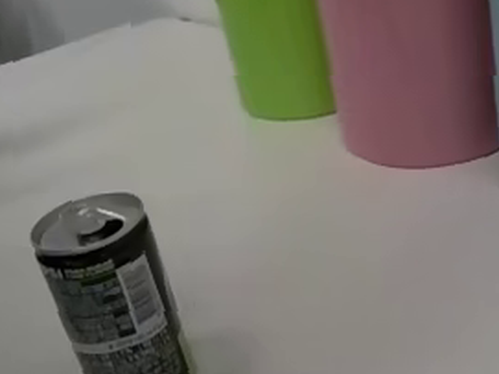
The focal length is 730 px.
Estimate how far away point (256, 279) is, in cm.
45.3
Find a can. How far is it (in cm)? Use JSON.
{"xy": [116, 310], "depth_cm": 32.4}
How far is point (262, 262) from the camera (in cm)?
47.0
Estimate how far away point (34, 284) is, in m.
0.489
